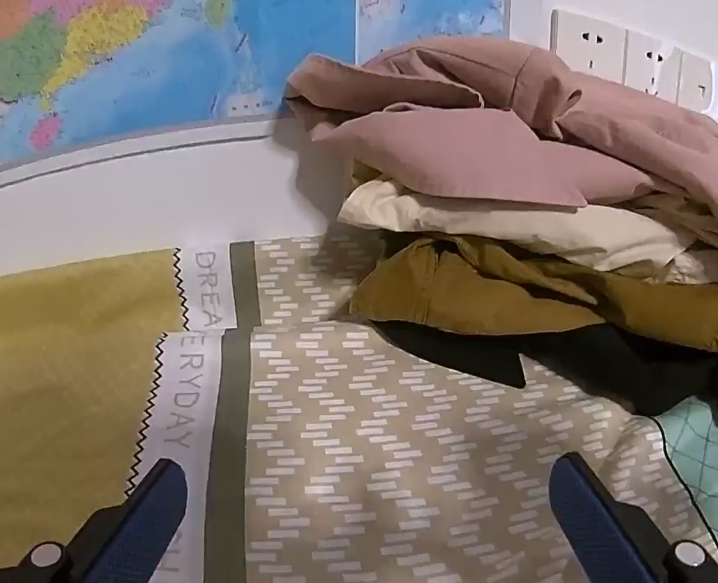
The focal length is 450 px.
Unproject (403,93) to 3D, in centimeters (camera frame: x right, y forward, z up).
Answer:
(3.3, 32.1, 15.1)

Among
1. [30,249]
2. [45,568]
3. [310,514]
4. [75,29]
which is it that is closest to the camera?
[45,568]

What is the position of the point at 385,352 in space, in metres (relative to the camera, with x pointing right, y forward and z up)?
(0.022, 0.368, -0.049)

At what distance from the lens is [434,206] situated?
334 mm

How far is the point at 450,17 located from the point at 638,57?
0.723 feet

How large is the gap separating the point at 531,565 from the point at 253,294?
34.3cm

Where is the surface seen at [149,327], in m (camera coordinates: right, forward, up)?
(-0.200, 0.403, -0.031)

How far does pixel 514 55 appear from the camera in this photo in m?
0.294

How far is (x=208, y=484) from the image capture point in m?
0.248

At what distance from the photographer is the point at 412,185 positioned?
328 millimetres

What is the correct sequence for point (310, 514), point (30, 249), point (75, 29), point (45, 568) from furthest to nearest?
point (30, 249)
point (75, 29)
point (310, 514)
point (45, 568)

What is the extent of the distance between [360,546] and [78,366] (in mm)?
293

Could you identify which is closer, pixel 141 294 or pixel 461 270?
pixel 461 270

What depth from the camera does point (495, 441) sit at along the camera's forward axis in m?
0.283

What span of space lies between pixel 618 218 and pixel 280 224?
1.040ft

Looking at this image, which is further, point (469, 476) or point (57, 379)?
point (57, 379)

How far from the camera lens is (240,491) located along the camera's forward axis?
0.805 feet

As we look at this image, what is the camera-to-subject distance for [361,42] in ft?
1.227

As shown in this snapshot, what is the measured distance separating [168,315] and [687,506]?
18.61 inches

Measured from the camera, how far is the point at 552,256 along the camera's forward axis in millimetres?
335

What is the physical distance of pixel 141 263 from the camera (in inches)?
17.06

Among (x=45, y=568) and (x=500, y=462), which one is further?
(x=500, y=462)

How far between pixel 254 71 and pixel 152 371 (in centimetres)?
27.8
